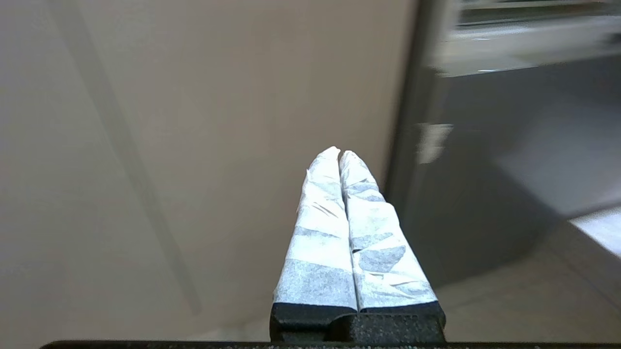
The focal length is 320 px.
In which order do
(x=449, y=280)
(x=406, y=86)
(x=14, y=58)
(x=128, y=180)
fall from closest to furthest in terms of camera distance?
(x=14, y=58) < (x=128, y=180) < (x=406, y=86) < (x=449, y=280)

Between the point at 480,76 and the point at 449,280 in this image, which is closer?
the point at 480,76

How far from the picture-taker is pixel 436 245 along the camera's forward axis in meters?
0.856

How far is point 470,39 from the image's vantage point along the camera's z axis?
53.1 cm

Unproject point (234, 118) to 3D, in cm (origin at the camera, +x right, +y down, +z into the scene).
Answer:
(-11.8, -9.3, 48.4)

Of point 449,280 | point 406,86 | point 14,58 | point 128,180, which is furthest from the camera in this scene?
point 449,280

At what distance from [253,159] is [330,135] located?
203 millimetres

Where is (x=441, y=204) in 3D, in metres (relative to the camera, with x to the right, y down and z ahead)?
(0.316, 0.063, 0.763)

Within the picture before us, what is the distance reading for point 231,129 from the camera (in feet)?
1.611

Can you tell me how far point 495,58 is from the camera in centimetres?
54.7

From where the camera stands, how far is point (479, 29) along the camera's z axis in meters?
0.522

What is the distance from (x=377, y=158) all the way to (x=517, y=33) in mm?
333

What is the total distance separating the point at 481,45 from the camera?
0.534m

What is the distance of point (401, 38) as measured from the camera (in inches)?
21.43

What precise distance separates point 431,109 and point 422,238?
0.378 meters

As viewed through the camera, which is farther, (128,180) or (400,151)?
(400,151)

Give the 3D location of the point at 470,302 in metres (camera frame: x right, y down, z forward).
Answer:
(0.488, 0.379, 0.955)

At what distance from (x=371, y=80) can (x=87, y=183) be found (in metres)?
0.509

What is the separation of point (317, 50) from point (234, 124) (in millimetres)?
214

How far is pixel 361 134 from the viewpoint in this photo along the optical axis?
0.669 metres

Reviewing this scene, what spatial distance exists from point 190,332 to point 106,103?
659 mm

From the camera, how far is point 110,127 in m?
0.435

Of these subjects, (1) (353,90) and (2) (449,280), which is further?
(2) (449,280)
